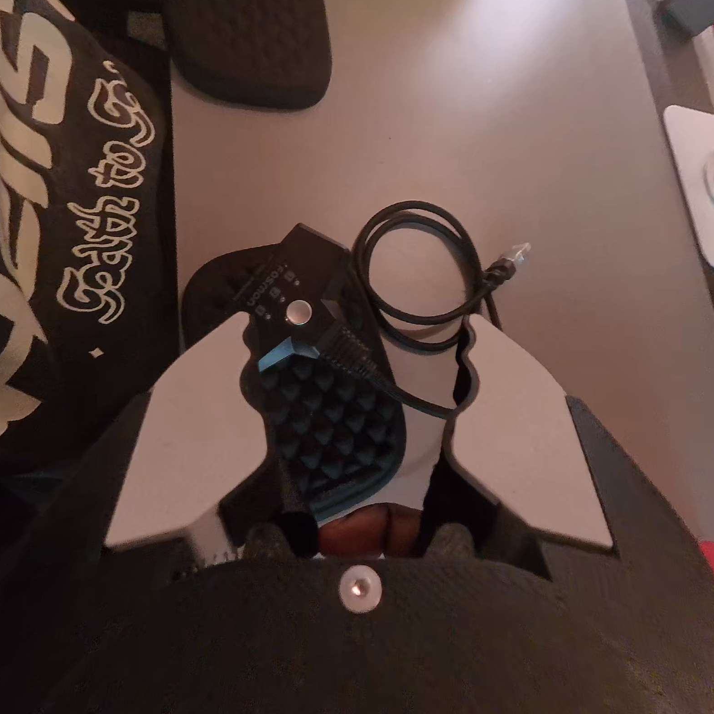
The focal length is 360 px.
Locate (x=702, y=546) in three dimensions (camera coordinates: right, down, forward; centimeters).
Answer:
(30.7, 16.7, 33.2)

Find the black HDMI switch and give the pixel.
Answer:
(301,279)

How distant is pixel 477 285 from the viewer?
309 millimetres

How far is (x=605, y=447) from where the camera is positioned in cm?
7.7

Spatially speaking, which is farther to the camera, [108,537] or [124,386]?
[124,386]

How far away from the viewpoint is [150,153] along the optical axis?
0.797 feet

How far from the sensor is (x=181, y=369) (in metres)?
0.097

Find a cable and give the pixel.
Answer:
(419, 270)

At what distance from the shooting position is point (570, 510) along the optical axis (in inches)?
2.57

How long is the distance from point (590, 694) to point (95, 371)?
301 mm

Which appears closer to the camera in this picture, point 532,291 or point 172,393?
point 172,393

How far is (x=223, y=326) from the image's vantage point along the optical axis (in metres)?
0.115

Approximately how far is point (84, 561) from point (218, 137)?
0.291m

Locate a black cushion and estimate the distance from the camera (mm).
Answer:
[245, 7], 266 mm

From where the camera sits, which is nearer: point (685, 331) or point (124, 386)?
point (124, 386)

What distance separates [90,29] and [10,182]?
0.142 m

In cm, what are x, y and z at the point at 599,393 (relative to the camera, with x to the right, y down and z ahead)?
(22.7, 3.3, 34.4)

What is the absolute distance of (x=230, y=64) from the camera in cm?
25.7

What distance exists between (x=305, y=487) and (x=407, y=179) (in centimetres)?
26.2

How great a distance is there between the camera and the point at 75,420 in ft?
0.844
